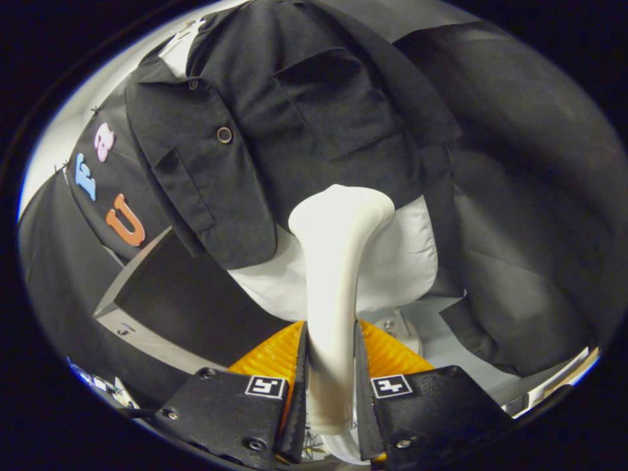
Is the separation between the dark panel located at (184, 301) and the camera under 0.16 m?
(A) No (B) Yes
A
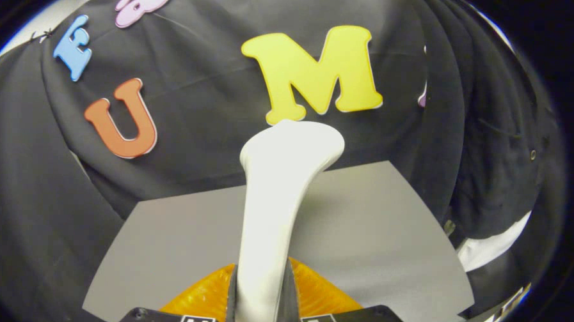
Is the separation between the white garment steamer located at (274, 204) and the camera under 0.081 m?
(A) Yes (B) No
B
